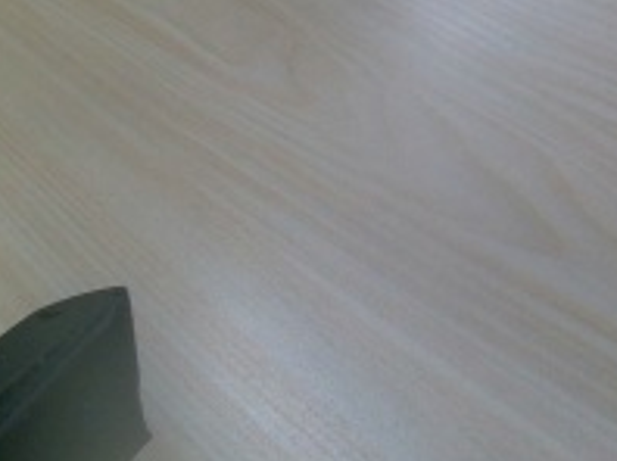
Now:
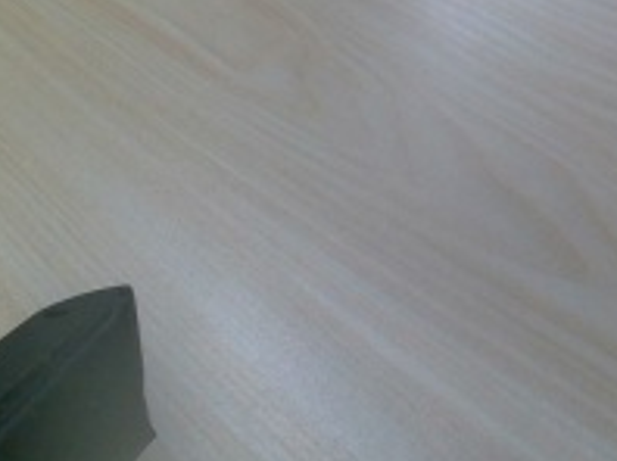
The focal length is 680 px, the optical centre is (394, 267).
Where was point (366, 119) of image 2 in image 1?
[354, 109]
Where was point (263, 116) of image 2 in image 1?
[255, 107]
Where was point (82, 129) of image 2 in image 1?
[82, 120]
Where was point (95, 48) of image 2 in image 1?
[92, 44]
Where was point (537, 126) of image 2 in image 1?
[517, 114]
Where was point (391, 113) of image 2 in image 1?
[378, 103]
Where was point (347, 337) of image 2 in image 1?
[338, 312]
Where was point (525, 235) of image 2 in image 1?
[505, 215]
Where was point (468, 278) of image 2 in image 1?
[452, 256]
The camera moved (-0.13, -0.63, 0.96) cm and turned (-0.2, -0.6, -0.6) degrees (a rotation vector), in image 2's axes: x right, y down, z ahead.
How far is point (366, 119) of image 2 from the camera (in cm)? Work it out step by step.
Same point in image 1: (354, 109)
Lens distortion: small
Corrected for the turn = (354, 109) rotated by (0.2, 0.6, 0.6) degrees = (363, 106)
Parallax in y = 106 - 119 = -13 px
Pixels from centre = 106 - 267 = -161 px
Depth = (focal length * move down - pixels from centre * move ahead) / parallax = (680 * (-0.63) - (-161) * 0.96) / (-13) = (-428.4 - (-154.56)) / (-13) = -273.84 / (-13) = 21.1 cm
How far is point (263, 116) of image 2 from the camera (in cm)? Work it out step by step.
Same point in image 1: (255, 107)
Lens distortion: small
Corrected for the turn = (255, 107) rotated by (0.2, 0.6, 0.6) degrees = (264, 103)
Parallax in y = 103 - 116 = -13 px
Pixels from centre = 103 - 267 = -164 px
Depth = (focal length * move down - pixels from centre * move ahead) / parallax = (680 * (-0.63) - (-164) * 0.96) / (-13) = (-428.4 - (-157.44)) / (-13) = -270.96 / (-13) = 20.8 cm
